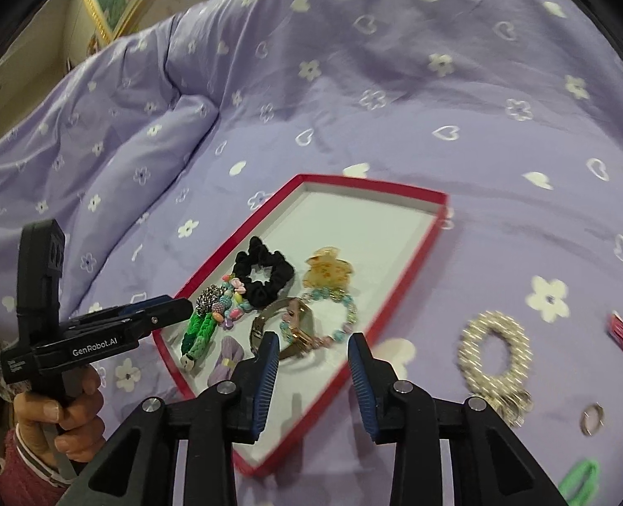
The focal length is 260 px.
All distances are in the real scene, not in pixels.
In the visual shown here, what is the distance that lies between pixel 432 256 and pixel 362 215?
0.326 feet

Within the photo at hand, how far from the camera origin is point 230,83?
20.92 inches

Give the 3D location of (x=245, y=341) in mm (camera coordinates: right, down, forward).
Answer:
(-62, 83, 225)

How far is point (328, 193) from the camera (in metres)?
0.341

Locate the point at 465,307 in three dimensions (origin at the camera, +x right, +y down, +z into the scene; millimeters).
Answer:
(119, 40, 169)

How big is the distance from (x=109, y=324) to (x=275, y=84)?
0.521 meters

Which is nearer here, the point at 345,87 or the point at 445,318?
the point at 445,318

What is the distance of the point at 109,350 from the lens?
113 mm

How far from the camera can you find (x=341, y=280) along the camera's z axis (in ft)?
0.708

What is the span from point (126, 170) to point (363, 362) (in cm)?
67.2

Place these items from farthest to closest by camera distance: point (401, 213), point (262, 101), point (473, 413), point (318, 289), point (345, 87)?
point (262, 101)
point (345, 87)
point (401, 213)
point (318, 289)
point (473, 413)

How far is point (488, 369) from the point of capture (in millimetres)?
130

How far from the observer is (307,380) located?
177mm

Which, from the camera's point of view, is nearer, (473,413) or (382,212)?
(473,413)

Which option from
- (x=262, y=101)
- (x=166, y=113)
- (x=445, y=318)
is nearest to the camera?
(x=445, y=318)

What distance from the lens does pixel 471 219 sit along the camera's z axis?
220mm

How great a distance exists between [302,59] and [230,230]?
36.3cm

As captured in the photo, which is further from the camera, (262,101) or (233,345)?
(262,101)

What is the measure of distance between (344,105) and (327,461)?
48.0cm

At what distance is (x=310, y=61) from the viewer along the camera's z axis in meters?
0.391

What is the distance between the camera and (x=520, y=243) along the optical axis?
17.7cm

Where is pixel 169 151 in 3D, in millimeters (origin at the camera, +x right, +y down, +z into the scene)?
(-366, -270, 555)

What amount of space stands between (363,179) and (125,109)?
82.8 cm
